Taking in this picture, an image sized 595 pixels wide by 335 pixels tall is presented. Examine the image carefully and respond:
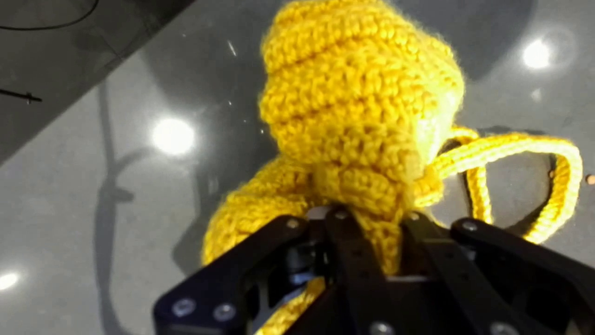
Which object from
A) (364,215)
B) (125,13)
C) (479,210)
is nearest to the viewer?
(364,215)

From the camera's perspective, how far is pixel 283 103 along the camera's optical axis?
0.140 metres

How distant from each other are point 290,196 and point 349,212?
27 mm

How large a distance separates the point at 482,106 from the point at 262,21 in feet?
0.490

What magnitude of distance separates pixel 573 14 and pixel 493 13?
5.2cm

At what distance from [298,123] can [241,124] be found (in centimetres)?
8.6

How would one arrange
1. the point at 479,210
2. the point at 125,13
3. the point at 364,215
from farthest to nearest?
1. the point at 125,13
2. the point at 479,210
3. the point at 364,215

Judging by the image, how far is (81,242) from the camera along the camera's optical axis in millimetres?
218

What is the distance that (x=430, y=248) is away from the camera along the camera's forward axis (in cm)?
10.1

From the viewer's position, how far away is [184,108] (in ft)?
0.710

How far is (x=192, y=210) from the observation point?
0.714 ft

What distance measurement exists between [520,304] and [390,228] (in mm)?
50

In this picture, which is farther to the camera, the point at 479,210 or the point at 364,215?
the point at 479,210

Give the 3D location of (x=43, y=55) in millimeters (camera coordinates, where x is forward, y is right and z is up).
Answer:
(1117, -834, 367)

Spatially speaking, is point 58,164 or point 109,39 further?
point 109,39

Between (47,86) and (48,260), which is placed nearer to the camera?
(48,260)

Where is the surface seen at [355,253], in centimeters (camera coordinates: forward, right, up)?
(9.7, 1.6, -2.4)

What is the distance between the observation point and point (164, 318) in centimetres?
7.6

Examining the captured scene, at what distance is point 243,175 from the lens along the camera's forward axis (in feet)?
0.712

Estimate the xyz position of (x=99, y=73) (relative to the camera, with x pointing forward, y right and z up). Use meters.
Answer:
(1.120, -0.652, 0.309)

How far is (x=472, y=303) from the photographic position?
0.252 ft

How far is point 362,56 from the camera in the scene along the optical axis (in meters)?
0.130

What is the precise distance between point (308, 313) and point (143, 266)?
171 mm
